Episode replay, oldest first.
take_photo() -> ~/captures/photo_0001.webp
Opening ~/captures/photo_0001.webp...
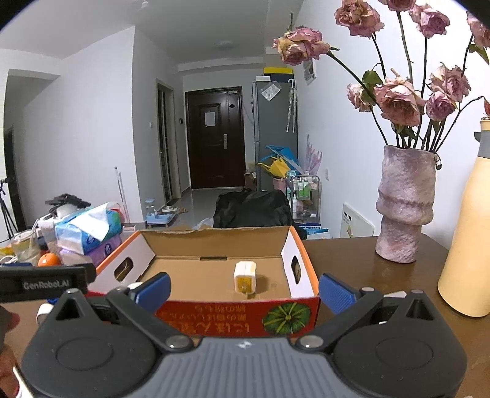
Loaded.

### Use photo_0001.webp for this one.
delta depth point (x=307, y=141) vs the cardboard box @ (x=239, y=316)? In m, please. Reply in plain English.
By about 2.04 meters.

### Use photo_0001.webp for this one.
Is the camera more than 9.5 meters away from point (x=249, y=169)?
nope

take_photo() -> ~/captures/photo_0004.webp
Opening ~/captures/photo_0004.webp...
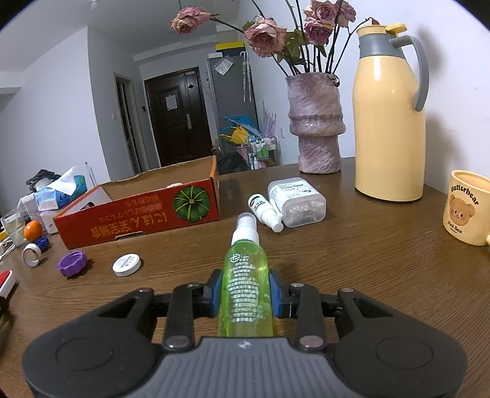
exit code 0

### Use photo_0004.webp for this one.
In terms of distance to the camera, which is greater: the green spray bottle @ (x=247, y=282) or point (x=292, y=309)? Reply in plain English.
The green spray bottle @ (x=247, y=282) lies farther out.

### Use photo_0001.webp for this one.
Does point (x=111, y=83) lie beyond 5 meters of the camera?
nope

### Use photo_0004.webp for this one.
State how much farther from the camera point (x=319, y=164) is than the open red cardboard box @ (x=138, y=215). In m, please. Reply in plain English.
I'd say 0.16 meters.

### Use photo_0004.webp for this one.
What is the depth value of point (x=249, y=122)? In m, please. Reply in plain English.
It's roughly 2.48 meters from the lens.

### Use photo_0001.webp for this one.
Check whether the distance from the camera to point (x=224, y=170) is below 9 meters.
yep

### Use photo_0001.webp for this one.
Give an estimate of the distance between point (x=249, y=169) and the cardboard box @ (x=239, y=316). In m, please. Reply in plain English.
roughly 4.49 meters

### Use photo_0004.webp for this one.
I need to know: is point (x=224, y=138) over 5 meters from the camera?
nope

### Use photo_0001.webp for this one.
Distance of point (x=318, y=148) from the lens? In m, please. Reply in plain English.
It's 1.93 meters away.

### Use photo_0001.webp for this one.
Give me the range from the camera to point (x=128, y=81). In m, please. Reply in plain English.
Its depth is about 2.09 meters.

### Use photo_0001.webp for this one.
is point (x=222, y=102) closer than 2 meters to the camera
nope

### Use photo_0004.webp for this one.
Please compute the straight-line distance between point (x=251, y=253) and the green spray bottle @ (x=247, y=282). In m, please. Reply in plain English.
0.02 meters or so.

